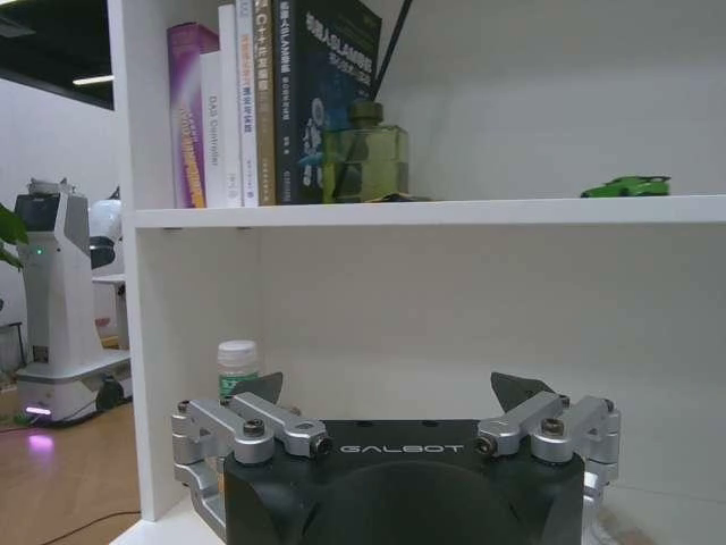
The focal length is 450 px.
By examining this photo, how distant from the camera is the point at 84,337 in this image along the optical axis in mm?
2497

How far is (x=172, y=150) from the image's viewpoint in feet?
1.646

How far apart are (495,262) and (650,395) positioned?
243mm

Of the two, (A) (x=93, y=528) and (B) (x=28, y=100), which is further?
(B) (x=28, y=100)

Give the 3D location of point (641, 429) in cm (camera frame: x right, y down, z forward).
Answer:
(33.9, 18.6, 53.9)

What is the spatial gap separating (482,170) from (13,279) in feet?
12.327

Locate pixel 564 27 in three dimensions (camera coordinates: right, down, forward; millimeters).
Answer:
(236, -294, 520)

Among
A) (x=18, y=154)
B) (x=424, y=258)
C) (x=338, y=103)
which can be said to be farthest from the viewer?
(x=18, y=154)

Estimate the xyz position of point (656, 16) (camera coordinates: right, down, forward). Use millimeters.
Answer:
(324, -289, 490)

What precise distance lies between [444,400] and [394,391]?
7.1cm

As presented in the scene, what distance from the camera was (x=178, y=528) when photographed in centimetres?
48.3

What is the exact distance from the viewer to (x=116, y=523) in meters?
1.618

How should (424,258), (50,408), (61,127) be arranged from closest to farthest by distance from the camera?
(424,258) < (50,408) < (61,127)

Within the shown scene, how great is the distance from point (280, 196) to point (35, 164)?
3.953 m

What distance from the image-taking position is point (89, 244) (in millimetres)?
2510

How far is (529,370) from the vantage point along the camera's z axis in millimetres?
573

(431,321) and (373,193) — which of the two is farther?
(431,321)

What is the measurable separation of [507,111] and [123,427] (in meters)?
2.583

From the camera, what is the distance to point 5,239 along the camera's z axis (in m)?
2.004

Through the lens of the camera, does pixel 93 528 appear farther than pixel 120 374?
No

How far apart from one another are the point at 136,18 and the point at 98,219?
2581 millimetres

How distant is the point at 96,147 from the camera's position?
3903mm

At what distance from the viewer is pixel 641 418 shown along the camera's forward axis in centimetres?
53.7
